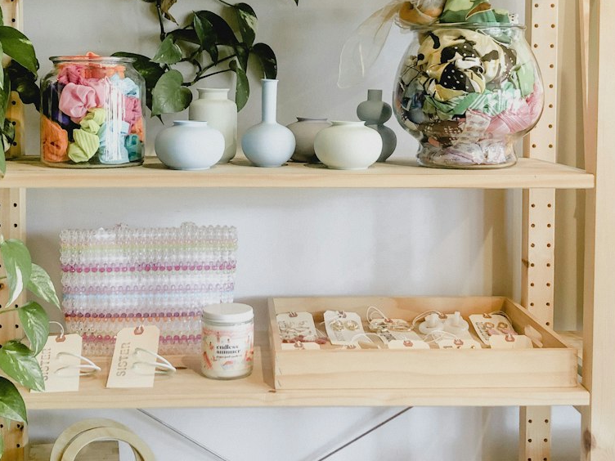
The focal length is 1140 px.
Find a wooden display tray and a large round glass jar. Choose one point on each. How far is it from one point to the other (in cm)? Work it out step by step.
Wooden display tray: pixel (419, 362), depth ≈ 148.7 cm
Large round glass jar: pixel (468, 92), depth ≈ 143.4 cm
Offset across the image ≈ 35.3 cm
Depth offset = 148.7 - 143.4 = 5.3 cm
Total distance = sqrt(offset across the image^2 + depth offset^2) = sqrt(35.3^2 + 5.3^2) = 35.7 cm
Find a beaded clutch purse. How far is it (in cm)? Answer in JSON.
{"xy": [145, 281], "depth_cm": 159.8}
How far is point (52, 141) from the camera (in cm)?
145.7
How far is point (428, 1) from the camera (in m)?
1.482
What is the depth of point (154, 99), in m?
1.586
